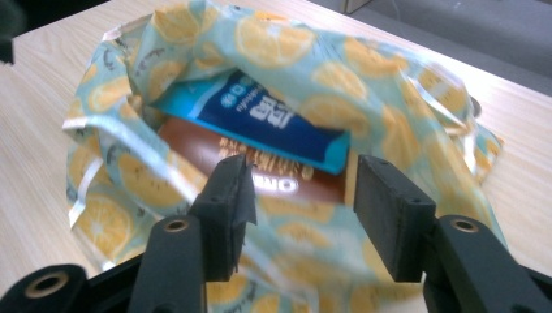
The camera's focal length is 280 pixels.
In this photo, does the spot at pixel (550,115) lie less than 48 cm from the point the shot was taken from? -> Yep
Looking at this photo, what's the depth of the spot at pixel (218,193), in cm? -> About 7.3 cm from the camera.
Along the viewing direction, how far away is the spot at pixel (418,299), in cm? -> The spot at pixel (418,299) sits about 19.5 cm away.
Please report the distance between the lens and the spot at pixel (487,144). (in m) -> Maybe 0.260 m.
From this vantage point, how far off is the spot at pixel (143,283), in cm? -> Its depth is about 4.9 cm.
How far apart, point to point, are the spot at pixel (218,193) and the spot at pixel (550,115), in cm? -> 38.7 cm or so.
